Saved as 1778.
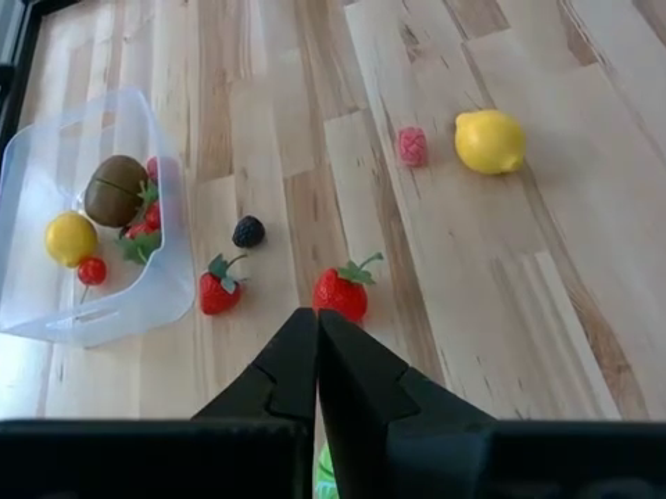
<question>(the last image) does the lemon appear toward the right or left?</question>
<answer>left</answer>
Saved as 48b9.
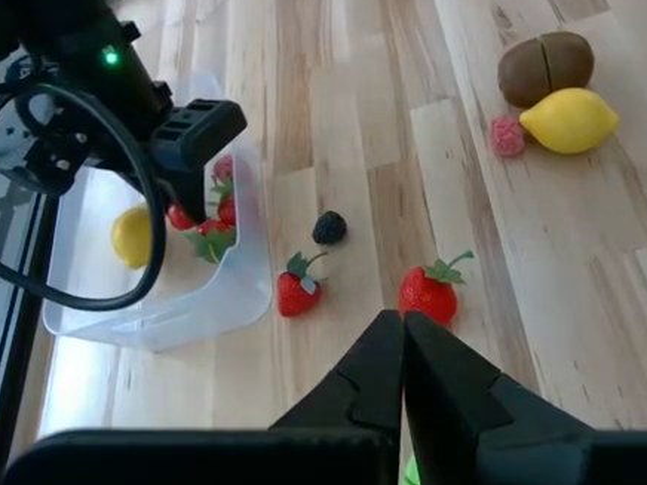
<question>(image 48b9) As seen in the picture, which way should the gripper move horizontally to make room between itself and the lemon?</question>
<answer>left</answer>
